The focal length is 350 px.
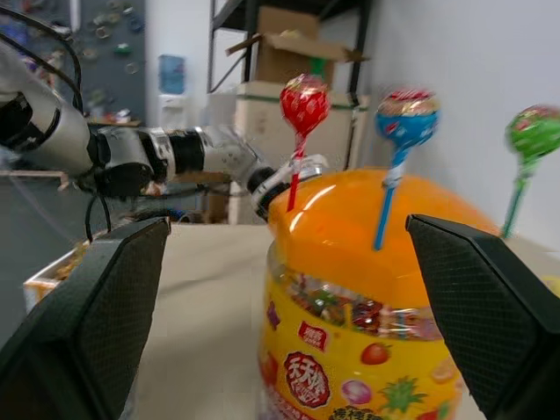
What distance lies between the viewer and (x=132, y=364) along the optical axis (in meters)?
0.072

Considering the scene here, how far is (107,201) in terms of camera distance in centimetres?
40.7

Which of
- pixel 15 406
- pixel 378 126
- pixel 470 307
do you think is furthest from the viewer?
pixel 378 126

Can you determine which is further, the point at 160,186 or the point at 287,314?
the point at 160,186

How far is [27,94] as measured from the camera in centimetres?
27.8

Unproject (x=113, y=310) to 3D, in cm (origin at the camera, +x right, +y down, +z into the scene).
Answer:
(-3.1, 1.9, 6.5)

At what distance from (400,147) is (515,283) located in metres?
0.108

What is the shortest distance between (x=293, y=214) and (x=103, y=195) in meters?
0.258

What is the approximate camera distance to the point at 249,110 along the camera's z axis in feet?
3.657

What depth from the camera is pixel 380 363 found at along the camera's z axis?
0.189 meters

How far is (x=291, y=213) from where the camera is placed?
0.214 meters

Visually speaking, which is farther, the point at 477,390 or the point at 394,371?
the point at 394,371

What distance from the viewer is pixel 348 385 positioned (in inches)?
7.86

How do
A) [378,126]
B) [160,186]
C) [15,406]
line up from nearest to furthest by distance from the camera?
[15,406] < [378,126] < [160,186]

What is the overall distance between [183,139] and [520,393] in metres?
0.406

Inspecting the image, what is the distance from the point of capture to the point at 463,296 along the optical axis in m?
0.076

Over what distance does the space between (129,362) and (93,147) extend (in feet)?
1.080

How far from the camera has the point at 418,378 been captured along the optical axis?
0.189 meters

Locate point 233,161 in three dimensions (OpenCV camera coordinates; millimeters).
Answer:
(-60, -63, 449)

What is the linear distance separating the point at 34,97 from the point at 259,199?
25.4 cm

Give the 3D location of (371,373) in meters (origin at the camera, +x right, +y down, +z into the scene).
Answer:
(0.051, 0.091, 0.192)

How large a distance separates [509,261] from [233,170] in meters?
0.406
